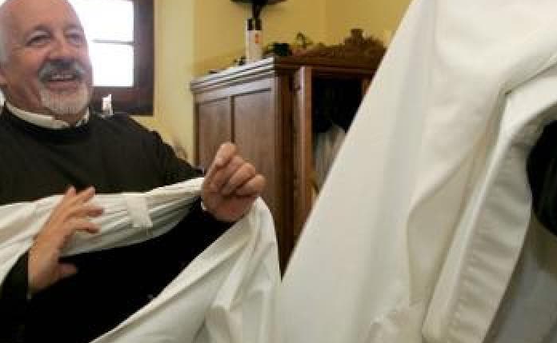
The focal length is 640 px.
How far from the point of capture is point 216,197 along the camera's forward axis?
1200mm

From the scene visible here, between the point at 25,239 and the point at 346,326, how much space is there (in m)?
0.57

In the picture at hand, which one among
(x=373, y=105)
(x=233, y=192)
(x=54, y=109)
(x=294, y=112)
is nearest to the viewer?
(x=373, y=105)

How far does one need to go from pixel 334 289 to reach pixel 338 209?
12 cm

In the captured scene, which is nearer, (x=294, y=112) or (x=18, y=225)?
(x=18, y=225)

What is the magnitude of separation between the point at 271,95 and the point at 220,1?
2.94 ft

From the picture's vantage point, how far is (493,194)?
2.47ft

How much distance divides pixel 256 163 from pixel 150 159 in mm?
1056

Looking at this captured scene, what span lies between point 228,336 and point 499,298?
50 centimetres

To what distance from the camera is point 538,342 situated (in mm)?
950

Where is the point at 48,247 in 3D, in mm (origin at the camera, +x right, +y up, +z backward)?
(-387, -127, -1100)

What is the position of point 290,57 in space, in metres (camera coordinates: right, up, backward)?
(0.04, 0.43, -2.43)

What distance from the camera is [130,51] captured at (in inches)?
132

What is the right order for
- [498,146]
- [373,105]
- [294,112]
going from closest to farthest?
[498,146]
[373,105]
[294,112]

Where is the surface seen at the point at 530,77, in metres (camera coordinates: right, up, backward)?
(0.29, 0.11, -0.73)

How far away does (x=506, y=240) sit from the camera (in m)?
0.76

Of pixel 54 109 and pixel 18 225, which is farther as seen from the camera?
pixel 54 109

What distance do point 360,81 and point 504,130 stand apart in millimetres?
1889

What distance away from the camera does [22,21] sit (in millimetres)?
1537

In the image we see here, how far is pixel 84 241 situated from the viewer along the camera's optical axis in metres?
1.16

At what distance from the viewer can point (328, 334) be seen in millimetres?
1036

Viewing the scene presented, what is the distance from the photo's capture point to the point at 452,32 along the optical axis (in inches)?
33.7

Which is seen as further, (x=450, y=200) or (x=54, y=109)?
(x=54, y=109)
